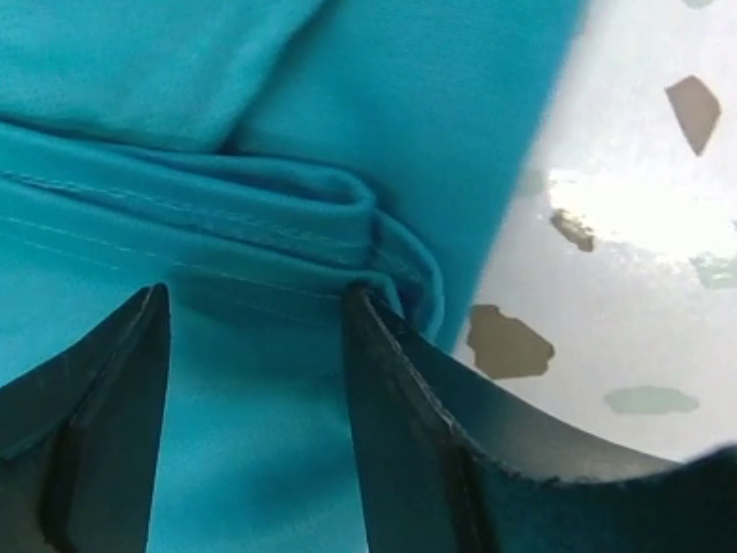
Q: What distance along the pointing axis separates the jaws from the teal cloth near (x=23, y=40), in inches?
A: 1.2 inches
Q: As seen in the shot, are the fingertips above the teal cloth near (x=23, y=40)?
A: no
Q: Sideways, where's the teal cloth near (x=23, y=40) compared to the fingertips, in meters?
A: 0.042 meters left
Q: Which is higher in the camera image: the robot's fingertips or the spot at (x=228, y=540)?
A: the robot's fingertips
